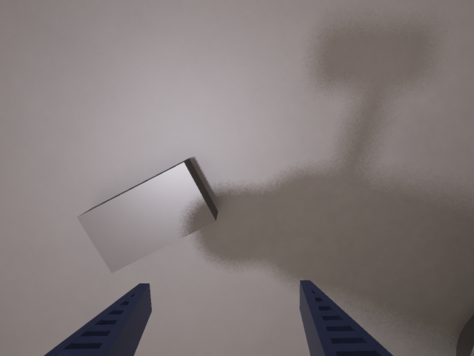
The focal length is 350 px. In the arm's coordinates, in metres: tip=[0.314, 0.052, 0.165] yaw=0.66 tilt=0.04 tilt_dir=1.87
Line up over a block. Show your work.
Block: at (149, 216)
Where the gripper would land: (232, 212)
Gap right in the picture ≈ -0.057 m
Gap up in the picture ≈ 0.005 m
Picture right, in the arm's axes = (cos(yaw), sin(yaw)) = (cos(0.66), sin(0.66)) = (0.790, 0.613)
Picture up, in the arm's axes = (-sin(yaw), cos(yaw)) = (-0.613, 0.790)
Move = gap right · picture right + gap up · picture up = -0.057 · (0.790, 0.613) + 0.005 · (-0.613, 0.790) = (-0.048, -0.031) m
New position = tip + move = (0.314, 0.052) + (-0.048, -0.031) = (0.266, 0.021) m
Length of the move = √((-0.048)² + (-0.031)²) = 0.057 m
Lined up before moving (within 0.02 m)? 0.057 ≥ 0.02, so no
